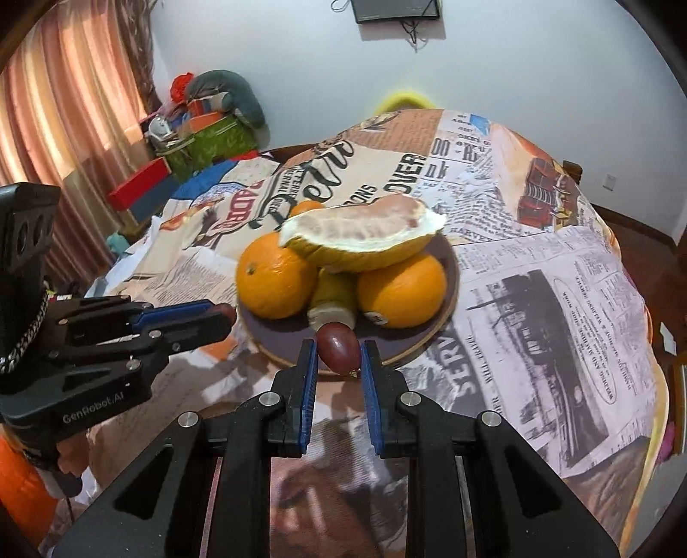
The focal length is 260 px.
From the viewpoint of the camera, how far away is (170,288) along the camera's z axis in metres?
0.264

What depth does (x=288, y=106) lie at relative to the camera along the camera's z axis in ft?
4.306

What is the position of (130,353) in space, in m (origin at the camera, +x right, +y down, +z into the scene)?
(-0.093, 0.031, 0.092)

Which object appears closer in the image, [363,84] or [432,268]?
[432,268]

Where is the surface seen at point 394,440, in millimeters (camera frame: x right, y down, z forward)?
(17, 45, 66)

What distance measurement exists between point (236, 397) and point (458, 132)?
0.556 m

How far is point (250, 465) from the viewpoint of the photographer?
52mm

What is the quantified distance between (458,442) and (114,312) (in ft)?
0.617

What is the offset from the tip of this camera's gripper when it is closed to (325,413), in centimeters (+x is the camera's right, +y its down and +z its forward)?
(-0.7, 4.6, 2.7)

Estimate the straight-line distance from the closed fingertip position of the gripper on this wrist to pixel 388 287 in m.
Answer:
0.058

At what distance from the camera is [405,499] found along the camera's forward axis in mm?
109

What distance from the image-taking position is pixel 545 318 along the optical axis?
0.549 feet

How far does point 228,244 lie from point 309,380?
0.246 meters

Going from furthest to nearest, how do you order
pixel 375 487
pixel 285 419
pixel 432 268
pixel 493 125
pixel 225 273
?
pixel 493 125 → pixel 225 273 → pixel 432 268 → pixel 375 487 → pixel 285 419

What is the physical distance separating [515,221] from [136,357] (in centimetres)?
36.3

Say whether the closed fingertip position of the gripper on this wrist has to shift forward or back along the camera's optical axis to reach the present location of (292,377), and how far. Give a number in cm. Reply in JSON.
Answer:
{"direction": "back", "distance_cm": 3.8}

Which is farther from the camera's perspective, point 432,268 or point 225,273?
point 225,273

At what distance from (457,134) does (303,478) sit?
568mm

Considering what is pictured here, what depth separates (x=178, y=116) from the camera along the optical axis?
1.255 m

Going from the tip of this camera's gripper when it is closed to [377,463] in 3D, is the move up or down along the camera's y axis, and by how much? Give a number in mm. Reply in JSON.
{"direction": "down", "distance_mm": 67}

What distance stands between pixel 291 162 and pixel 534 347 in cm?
63.3

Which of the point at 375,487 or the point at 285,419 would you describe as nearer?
the point at 285,419

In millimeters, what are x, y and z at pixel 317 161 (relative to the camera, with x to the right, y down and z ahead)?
(-29, -205, 408)

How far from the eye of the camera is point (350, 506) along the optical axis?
4.40 inches

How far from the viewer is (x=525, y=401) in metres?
0.128

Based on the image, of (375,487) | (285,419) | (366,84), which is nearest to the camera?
(285,419)

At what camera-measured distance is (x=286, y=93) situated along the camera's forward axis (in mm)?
1246
